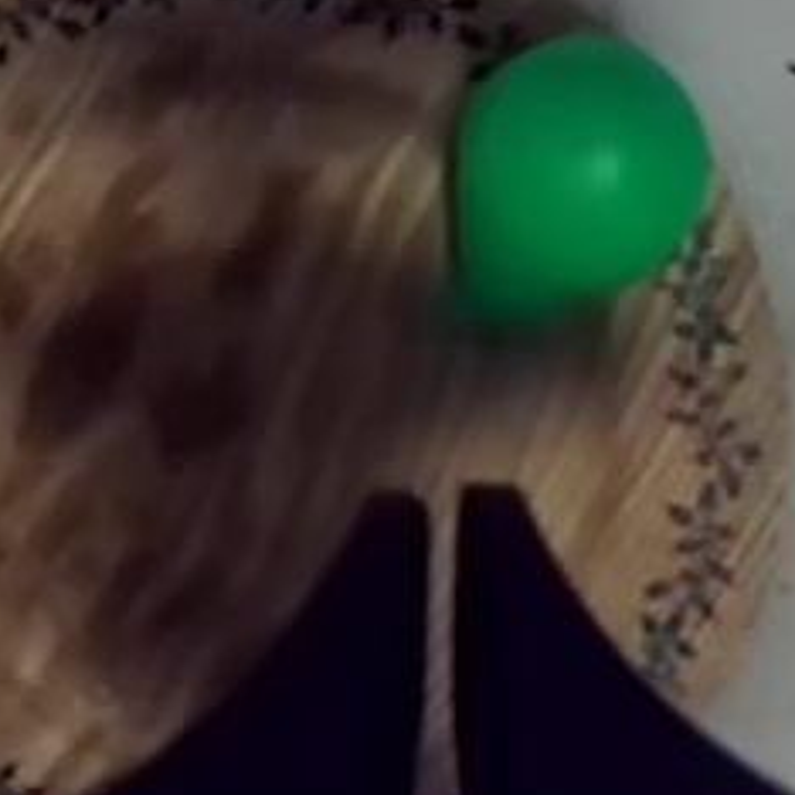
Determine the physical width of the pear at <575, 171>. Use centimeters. 6.4cm
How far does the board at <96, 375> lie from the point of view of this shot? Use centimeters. 37.0cm
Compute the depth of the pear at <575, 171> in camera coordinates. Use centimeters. 31.2cm
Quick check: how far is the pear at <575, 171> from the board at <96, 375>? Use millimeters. 156mm
